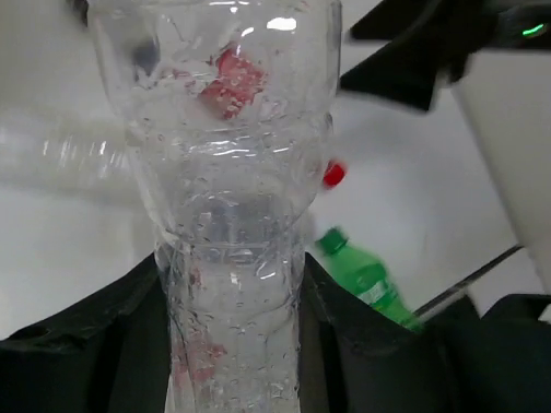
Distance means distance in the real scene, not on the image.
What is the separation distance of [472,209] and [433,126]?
0.491 ft

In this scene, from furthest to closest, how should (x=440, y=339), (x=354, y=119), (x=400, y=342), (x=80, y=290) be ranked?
(x=354, y=119), (x=80, y=290), (x=400, y=342), (x=440, y=339)

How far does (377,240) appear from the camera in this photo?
570 mm

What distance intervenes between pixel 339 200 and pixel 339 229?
0.069 m

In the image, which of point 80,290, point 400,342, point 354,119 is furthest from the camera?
point 354,119

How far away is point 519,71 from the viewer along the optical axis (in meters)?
0.682

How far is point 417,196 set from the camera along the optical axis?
0.642 metres

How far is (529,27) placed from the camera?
31.4cm

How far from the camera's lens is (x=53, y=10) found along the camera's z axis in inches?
16.72

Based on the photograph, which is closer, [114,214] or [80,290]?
[80,290]

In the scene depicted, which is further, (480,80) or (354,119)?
(480,80)

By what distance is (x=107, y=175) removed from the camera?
40.3 centimetres

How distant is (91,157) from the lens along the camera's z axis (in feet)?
1.310

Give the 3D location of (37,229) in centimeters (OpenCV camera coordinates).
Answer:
(-20.4, 2.0, 35.6)

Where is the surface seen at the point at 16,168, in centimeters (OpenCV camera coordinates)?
(-22.6, -3.3, 36.2)

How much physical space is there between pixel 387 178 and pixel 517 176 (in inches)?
10.18

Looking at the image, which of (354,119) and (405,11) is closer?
(405,11)

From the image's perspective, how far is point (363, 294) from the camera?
18.29 inches

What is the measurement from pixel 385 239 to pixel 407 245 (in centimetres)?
4.1

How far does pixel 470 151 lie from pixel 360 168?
0.279 meters

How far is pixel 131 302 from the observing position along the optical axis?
0.092 meters

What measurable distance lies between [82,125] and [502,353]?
433 millimetres

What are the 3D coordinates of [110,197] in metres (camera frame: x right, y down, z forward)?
(-0.156, -0.009, 0.398)
